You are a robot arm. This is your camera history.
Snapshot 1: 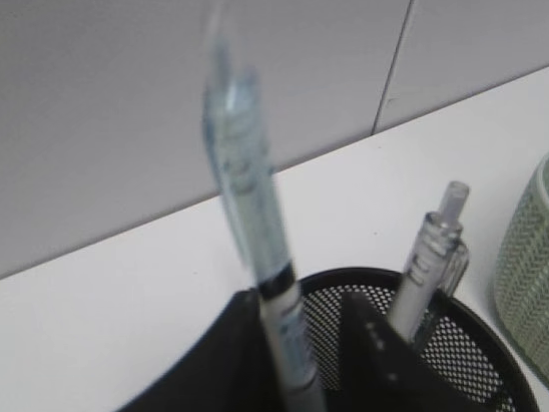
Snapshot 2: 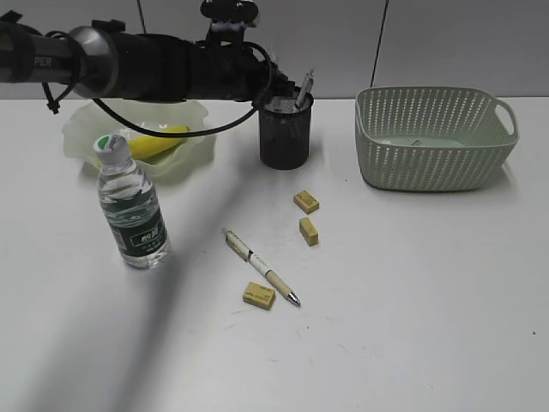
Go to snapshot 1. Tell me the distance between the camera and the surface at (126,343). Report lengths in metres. From where the picture was taken, the surface at (126,343) is about 0.241 metres away.
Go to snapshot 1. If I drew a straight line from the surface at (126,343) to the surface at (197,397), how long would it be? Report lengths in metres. A straight line from the surface at (126,343) to the surface at (197,397) would be 0.180 metres long.
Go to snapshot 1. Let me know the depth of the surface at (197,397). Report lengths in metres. Relative to the camera, the surface at (197,397) sits at a depth of 0.075 metres.
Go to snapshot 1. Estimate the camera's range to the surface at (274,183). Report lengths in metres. The surface at (274,183) sits 0.318 metres from the camera.
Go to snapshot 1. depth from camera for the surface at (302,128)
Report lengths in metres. The image puts the surface at (302,128) at a depth of 0.308 metres.
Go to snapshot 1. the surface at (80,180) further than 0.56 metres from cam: No
